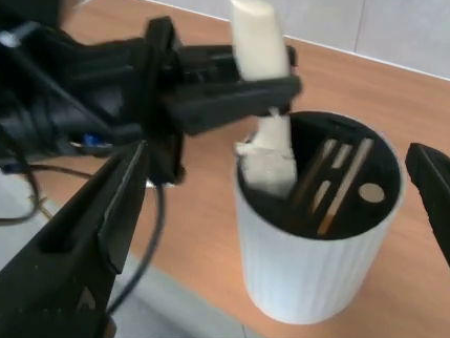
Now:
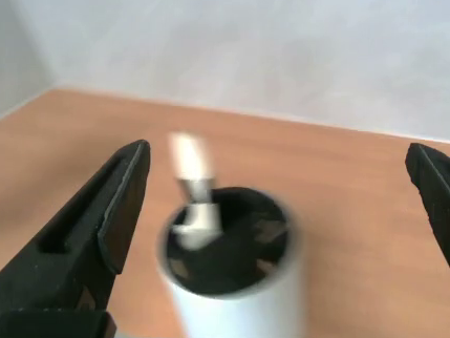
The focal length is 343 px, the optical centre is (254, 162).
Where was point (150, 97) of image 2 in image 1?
[216, 11]
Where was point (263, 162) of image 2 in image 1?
[345, 106]
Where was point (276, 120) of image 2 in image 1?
[363, 57]
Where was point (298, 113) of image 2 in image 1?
[395, 52]
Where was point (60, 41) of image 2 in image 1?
out of view
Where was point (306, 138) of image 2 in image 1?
[400, 83]
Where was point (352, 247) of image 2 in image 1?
out of view
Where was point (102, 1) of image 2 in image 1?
out of view
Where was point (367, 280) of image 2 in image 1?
out of view
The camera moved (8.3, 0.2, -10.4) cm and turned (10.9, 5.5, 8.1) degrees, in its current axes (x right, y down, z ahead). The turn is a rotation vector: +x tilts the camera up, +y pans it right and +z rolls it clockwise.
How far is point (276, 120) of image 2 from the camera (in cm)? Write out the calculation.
In image 1: (363, 57)
Lens distortion: small
Corrected for the turn = (363, 57) rotated by (-10.9, -5.5, -8.1) degrees = (314, 116)
Disparity in x = 314 - 276 = 38 px
Pixels from centre = 314 - 254 = 60 px
Depth = (focal length × move right - pixels from centre × move ahead) / disparity = (343 × 8.3 - 60 × (-10.4)) / 38 = (2846.9 - (-624)) / 38 = 3470.9 / 38 = 91.3 cm
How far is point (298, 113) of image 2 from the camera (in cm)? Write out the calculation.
In image 1: (395, 52)
Lens distortion: small
Corrected for the turn = (395, 52) rotated by (-10.9, -5.5, -8.1) degrees = (342, 108)
Disparity in x = 342 - 298 = 44 px
Pixels from centre = 342 - 254 = 88 px
Depth = (focal length × move right - pixels from centre × move ahead) / disparity = (343 × 8.3 - 88 × (-10.4)) / 44 = (2846.9 - (-915.2)) / 44 = 3762.1 / 44 = 85.5 cm
